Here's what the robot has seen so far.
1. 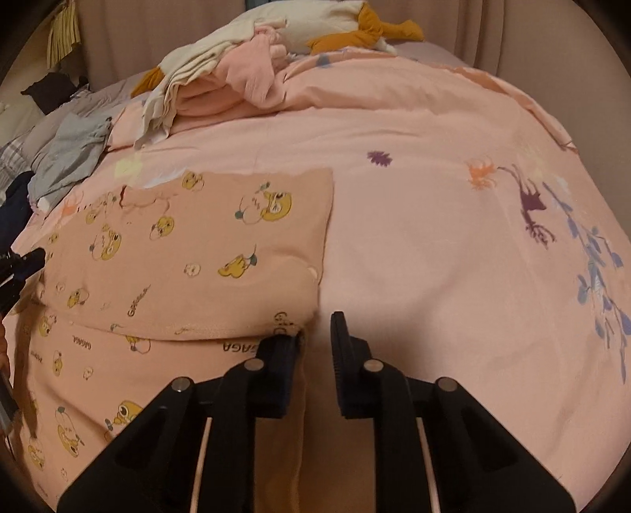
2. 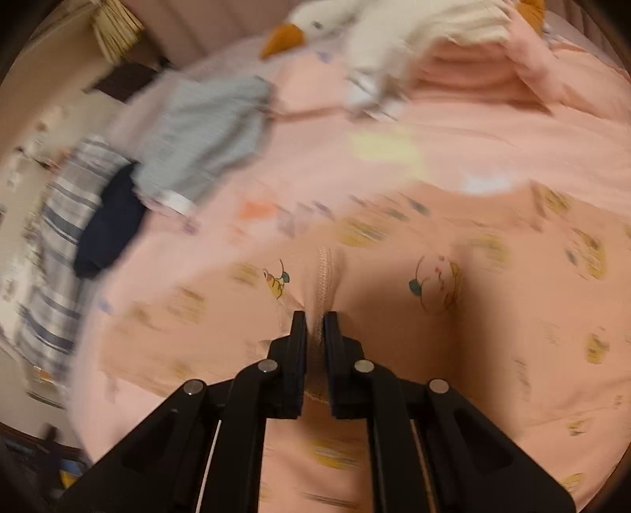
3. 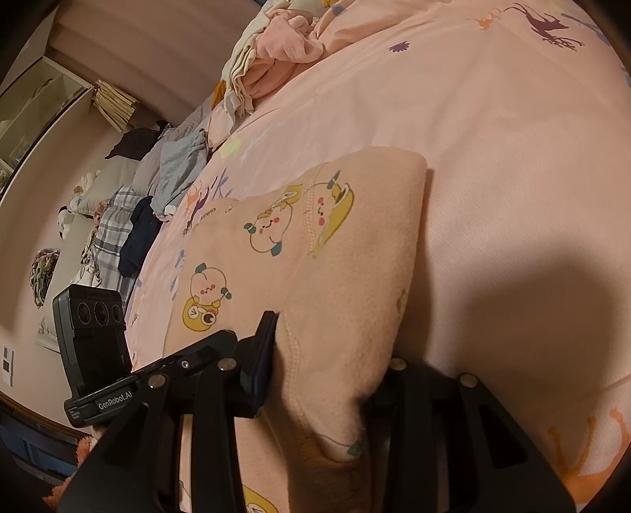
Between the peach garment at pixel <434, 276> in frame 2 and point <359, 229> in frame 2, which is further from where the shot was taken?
Of point <359, 229> in frame 2 and the peach garment at pixel <434, 276> in frame 2, the one farther from the camera is point <359, 229> in frame 2.
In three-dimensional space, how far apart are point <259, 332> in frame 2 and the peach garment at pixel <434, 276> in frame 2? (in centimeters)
distance from point <259, 332> in frame 2 to the peach garment at pixel <434, 276> in frame 2 is roughly 13.5cm
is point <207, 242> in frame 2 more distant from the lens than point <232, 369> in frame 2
Yes.
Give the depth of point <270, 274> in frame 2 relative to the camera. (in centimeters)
In camera coordinates, point <270, 274> in frame 2 has a depth of 20.2cm.
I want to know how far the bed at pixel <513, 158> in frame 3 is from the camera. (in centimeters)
The z-distance from the camera to the bed at pixel <513, 158> in frame 3 is 7.2cm.
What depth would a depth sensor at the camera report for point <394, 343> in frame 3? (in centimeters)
The estimated depth of point <394, 343> in frame 3 from the camera is 8.5cm.
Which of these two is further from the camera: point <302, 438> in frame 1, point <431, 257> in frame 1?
Between point <302, 438> in frame 1 and point <431, 257> in frame 1, the more distant from the lens is point <431, 257> in frame 1.
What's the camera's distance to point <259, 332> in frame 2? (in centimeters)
The image puts point <259, 332> in frame 2 at a depth of 18.0cm.
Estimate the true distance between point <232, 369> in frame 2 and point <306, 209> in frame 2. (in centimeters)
Point <306, 209> in frame 2 lies at a distance from point <232, 369> in frame 2 of about 15.5cm.
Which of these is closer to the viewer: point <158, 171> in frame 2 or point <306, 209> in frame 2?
Of point <306, 209> in frame 2 and point <158, 171> in frame 2, the one nearer the lens is point <306, 209> in frame 2.
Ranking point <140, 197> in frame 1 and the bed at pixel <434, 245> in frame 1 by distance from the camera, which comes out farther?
Looking at point <140, 197> in frame 1 and the bed at pixel <434, 245> in frame 1, the one further back is point <140, 197> in frame 1.
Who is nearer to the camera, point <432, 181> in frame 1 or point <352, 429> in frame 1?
In the comparison between point <432, 181> in frame 1 and point <352, 429> in frame 1, the closer to the camera is point <352, 429> in frame 1.
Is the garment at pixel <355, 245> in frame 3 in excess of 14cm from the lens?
No.
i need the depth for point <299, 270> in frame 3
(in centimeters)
From where the picture was taken, point <299, 270> in frame 3 is about 11.2cm away.
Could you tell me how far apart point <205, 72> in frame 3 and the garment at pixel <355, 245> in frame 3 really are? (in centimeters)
From point <205, 72> in frame 3 to the garment at pixel <355, 245> in frame 3 it is 155.7cm.
